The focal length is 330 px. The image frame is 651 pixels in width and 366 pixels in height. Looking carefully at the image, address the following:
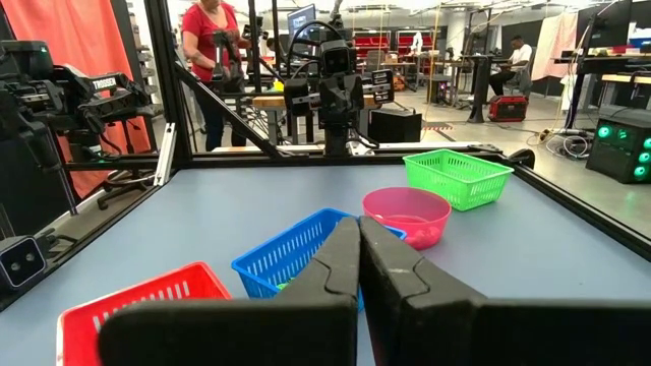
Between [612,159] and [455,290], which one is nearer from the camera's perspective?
[455,290]

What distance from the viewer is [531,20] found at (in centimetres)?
361.0

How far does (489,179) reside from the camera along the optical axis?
51.0 cm

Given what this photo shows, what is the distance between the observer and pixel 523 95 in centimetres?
382.7

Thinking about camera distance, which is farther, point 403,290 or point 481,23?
point 481,23

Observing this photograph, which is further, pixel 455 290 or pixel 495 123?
pixel 495 123

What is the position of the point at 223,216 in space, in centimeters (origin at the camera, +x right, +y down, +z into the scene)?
(-16.1, 5.3, 53.5)

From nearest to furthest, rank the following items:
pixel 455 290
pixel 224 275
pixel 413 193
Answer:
1. pixel 455 290
2. pixel 224 275
3. pixel 413 193

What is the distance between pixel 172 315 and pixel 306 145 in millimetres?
815

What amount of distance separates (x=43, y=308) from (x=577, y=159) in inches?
160.42

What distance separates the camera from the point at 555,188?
564 mm

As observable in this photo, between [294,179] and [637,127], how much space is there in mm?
3151

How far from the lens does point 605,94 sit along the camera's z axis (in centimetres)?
328.5

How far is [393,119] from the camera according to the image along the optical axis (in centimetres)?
241.4

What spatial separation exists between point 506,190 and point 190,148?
668 mm

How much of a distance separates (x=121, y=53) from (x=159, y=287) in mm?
3496

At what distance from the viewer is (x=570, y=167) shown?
9.998 ft

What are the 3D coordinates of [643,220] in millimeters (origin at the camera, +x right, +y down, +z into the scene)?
(2058, 239, 2105)

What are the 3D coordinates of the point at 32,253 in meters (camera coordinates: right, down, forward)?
(-0.331, 0.081, 0.373)

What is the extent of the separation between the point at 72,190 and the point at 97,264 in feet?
9.091

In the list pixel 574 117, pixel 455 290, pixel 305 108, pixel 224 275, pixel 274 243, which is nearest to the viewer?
pixel 455 290

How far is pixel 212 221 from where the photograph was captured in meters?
0.520

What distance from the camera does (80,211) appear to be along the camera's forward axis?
272.7 cm
